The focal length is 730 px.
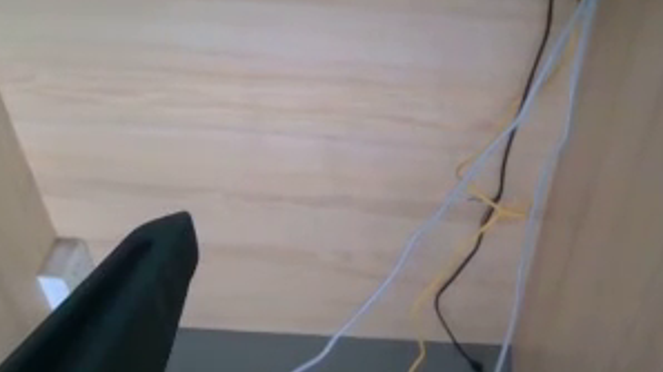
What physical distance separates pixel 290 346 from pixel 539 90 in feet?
1.986

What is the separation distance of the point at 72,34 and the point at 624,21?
638mm

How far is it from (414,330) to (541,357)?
0.293 metres

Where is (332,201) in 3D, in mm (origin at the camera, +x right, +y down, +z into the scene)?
(2, 26, 1088)

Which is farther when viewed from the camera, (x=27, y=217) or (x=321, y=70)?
(x=27, y=217)

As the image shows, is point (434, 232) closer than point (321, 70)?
No

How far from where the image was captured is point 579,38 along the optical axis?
2.808ft

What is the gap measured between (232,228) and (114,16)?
0.340m

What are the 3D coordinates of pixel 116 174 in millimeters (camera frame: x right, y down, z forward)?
(-295, -10, 1108)

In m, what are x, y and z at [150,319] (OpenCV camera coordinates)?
(-0.024, 0.018, 0.104)

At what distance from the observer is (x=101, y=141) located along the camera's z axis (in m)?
1.075

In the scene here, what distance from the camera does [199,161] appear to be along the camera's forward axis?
1074 mm

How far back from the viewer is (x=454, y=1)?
874mm

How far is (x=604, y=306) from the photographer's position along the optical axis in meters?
0.725

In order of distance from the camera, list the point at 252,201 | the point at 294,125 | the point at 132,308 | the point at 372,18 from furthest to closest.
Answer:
the point at 252,201 → the point at 294,125 → the point at 372,18 → the point at 132,308

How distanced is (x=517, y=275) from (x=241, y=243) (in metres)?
0.419

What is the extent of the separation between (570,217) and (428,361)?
435 millimetres

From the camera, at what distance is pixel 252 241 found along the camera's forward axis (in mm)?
1158

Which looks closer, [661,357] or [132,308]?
[132,308]

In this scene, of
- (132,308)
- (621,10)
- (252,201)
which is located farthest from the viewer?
(252,201)

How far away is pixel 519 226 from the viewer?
106.1 centimetres

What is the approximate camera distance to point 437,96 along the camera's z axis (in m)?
0.955

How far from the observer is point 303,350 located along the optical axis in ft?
4.094
